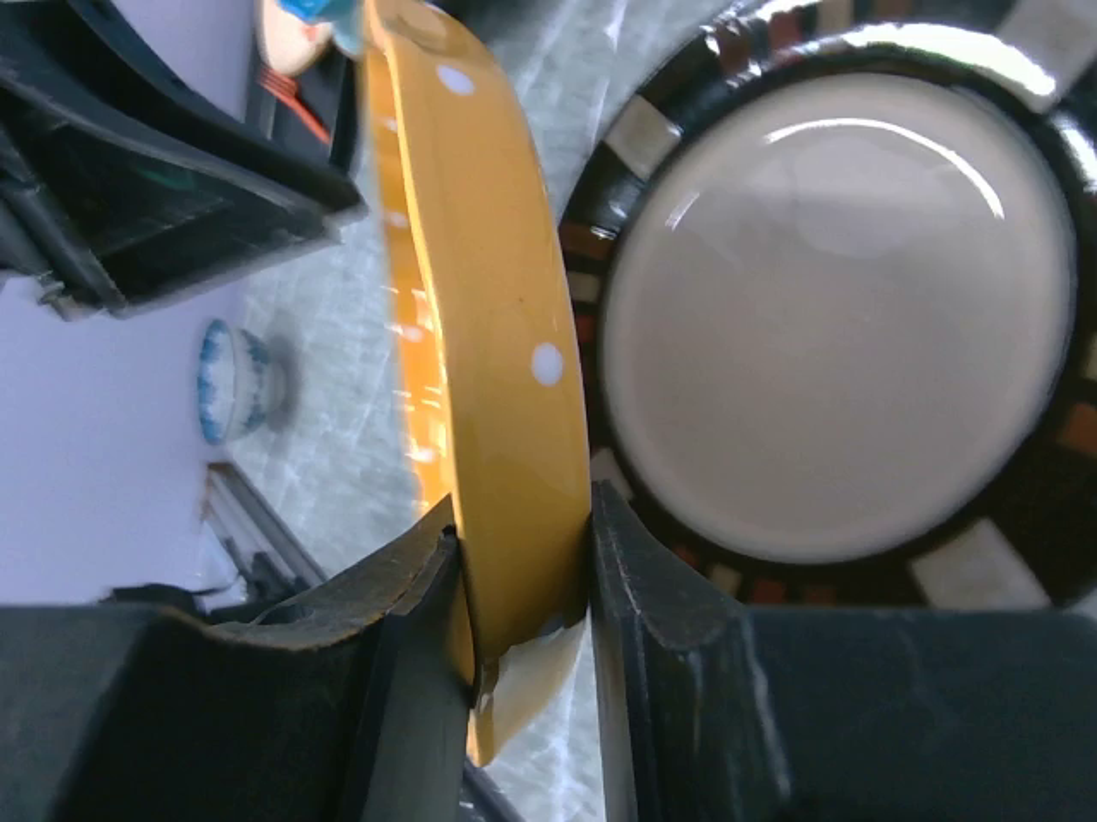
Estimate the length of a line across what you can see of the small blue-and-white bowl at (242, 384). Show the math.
True size ≈ 9.6 cm
Opposite edges: (240, 329), (240, 435)
Size in pixels = 435 − 329 = 106 px
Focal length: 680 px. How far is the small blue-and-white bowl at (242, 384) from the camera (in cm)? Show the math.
Depth = focal length × true size / size in pixels = 680 × 9.6 / 106 = 61.6 cm
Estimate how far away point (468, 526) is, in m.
0.103
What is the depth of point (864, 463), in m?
0.204
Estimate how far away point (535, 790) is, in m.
0.361
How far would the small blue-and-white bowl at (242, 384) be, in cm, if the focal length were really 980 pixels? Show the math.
Depth = focal length × true size / size in pixels = 980 × 9.6 / 106 = 88.8 cm
